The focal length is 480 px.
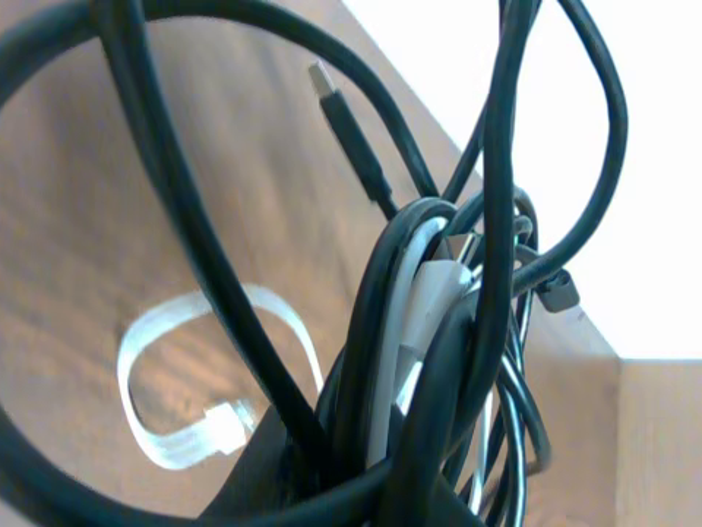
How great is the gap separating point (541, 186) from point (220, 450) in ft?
1.456

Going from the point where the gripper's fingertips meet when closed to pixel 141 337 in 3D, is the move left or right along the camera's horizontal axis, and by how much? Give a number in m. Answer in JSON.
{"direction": "left", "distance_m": 0.102}

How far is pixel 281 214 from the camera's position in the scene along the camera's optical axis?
0.310 metres

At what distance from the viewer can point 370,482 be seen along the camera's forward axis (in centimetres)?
6.7

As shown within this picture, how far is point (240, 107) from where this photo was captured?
292 millimetres

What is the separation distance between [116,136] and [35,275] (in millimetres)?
78

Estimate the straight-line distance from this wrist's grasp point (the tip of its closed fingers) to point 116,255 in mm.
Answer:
178

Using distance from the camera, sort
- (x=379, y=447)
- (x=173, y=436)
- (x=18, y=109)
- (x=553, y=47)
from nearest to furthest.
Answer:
(x=379, y=447)
(x=18, y=109)
(x=173, y=436)
(x=553, y=47)

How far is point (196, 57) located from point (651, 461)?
3.008 ft

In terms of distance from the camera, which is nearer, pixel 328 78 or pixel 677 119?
pixel 328 78

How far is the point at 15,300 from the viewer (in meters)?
0.196

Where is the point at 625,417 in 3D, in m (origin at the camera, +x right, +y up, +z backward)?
(0.492, -0.277, -0.861)

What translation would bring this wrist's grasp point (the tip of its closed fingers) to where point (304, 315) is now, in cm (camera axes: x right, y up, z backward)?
(-2.7, -0.1, -22.3)

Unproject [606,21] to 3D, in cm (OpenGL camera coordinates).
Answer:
(19.1, 18.1, -35.9)

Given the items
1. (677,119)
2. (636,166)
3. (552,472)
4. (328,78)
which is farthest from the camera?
(552,472)

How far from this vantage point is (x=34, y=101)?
20.7 centimetres

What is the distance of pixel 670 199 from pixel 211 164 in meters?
0.477

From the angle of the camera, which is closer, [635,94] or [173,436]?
[173,436]

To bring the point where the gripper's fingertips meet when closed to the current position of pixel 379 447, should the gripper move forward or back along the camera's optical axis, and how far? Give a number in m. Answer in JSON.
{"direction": "back", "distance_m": 0.023}

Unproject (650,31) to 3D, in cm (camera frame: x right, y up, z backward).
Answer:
(22.3, 17.3, -35.8)

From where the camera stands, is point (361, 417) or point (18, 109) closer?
point (361, 417)

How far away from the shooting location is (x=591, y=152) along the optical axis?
1.567ft

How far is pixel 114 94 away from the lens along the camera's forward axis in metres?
0.235

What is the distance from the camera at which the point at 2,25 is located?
20.0 centimetres

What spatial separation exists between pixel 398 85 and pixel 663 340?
0.673 metres

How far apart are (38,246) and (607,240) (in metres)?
0.604

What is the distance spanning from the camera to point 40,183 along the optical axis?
0.677 feet
